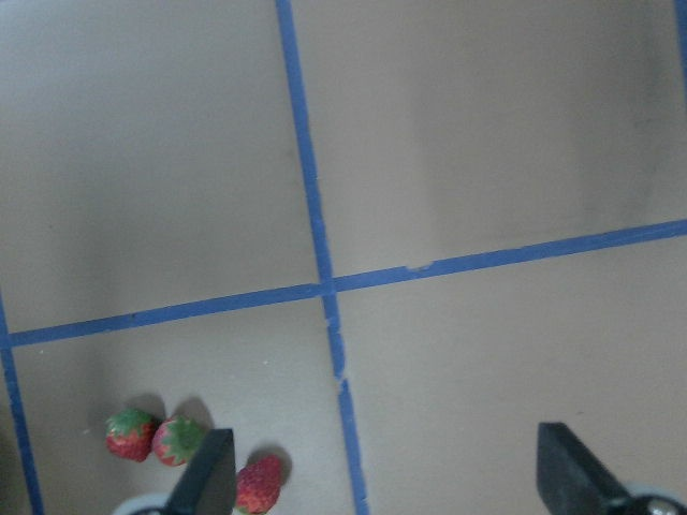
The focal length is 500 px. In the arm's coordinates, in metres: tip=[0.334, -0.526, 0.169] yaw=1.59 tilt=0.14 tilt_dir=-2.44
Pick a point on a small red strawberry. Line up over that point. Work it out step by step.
Small red strawberry: pixel (132, 428)
Spot straight below the gripper: (388, 346)
Gap right in the picture: about -0.169 m
Gap up in the picture: about -0.050 m
Picture right, in the arm's axes = (cos(yaw), sin(yaw)) = (cos(1.59), sin(1.59)) = (-0.019, 1.000)
Picture up, in the arm's axes = (-sin(yaw), cos(yaw)) = (-1.000, -0.019)
Move = gap right * picture right + gap up * picture up = -0.169 * (-0.019, 1.000) + (-0.050) * (-1.000, -0.019) = (0.053, -0.168) m
New position = tip + move = (0.334, -0.526) + (0.053, -0.168) = (0.387, -0.694) m
Length of the move = sqrt(0.053^2 + (-0.168)^2) = 0.176 m
Already lined up (within 0.02 m)? 0.176 >= 0.02, so no
